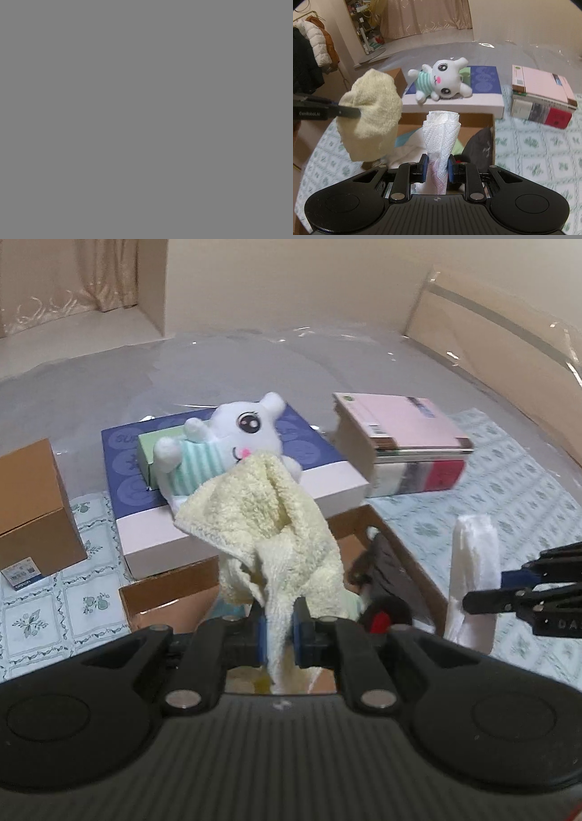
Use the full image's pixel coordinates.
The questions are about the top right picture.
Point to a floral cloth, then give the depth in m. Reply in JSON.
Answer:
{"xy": [536, 144], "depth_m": 0.309}

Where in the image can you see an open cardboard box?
[491,122]

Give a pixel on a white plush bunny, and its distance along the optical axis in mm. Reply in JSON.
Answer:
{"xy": [443, 80], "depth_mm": 377}

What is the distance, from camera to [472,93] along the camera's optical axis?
0.420m

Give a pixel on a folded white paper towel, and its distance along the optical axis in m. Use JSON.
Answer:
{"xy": [441, 133], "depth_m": 0.130}

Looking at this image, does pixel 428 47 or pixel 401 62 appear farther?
pixel 428 47

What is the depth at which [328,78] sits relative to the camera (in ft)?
3.590

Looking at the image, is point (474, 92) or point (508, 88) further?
point (508, 88)

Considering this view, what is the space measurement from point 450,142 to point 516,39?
4.020ft

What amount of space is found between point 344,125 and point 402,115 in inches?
9.57

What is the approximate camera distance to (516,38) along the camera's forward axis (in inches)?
32.67

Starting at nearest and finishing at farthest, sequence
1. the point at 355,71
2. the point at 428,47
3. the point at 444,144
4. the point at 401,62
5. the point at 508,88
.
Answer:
the point at 444,144 → the point at 508,88 → the point at 401,62 → the point at 428,47 → the point at 355,71

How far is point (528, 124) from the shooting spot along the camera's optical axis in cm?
36.1

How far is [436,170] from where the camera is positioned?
5.05 inches

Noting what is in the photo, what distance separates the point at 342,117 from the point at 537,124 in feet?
1.681

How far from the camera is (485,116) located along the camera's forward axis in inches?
13.88

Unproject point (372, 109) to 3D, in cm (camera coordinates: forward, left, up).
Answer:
(21.0, 11.0, 2.7)

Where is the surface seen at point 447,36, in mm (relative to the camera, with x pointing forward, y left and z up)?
(1231, -115, 958)

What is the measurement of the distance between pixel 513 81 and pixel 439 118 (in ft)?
1.121

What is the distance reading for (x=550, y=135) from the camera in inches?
12.21

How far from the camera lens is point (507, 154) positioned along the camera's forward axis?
0.318 metres
